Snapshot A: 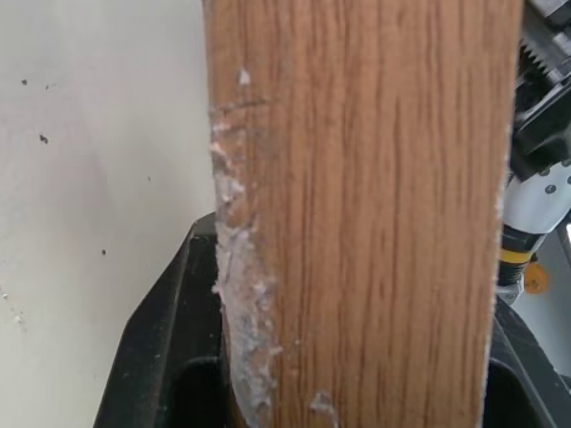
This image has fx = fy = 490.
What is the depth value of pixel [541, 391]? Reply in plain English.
Pixel [541, 391] appears at a camera distance of 0.064 m.
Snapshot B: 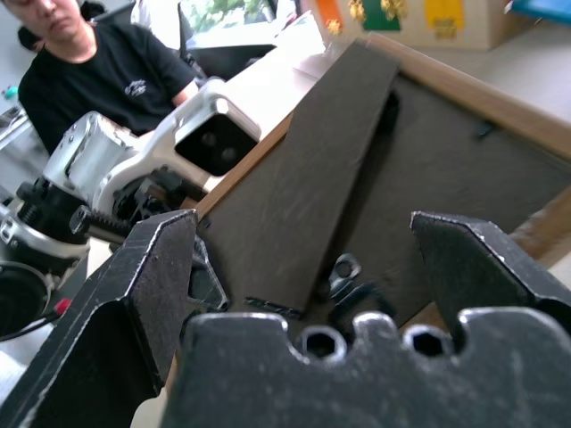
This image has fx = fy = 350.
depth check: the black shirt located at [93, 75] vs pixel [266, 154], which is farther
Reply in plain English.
Given the black shirt located at [93, 75] and pixel [266, 154], the farther one from the lens is the black shirt located at [93, 75].
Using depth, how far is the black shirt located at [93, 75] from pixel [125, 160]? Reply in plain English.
The direct distance between the black shirt located at [93, 75] and pixel [125, 160] works out to 0.878 m.
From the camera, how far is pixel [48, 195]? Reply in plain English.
The picture puts pixel [48, 195] at a depth of 0.258 m.
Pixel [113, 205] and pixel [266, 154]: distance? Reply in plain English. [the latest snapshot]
Measured point to point, pixel [113, 205] and pixel [266, 154] are 0.101 m apart.
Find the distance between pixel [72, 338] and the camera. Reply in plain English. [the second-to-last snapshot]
From where the picture was taken, pixel [72, 338] is about 0.161 m away.
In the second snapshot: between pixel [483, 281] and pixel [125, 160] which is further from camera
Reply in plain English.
Of pixel [483, 281] and pixel [125, 160], the camera is farther from pixel [125, 160].
